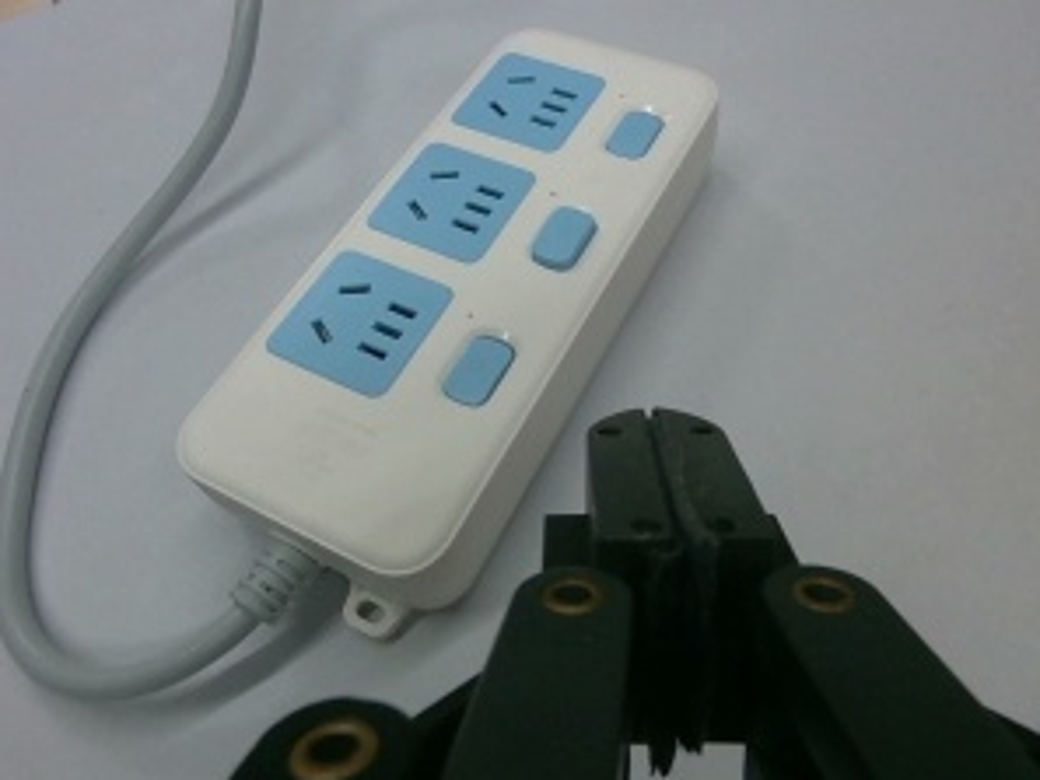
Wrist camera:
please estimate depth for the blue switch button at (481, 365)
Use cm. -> Looks like 17.3 centimetres.
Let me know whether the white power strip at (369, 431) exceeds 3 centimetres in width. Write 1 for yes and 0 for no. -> 1
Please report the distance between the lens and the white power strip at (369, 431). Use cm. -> Somewhere near 16.6 centimetres.
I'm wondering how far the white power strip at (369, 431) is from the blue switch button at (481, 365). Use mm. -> Estimated: 29 millimetres.
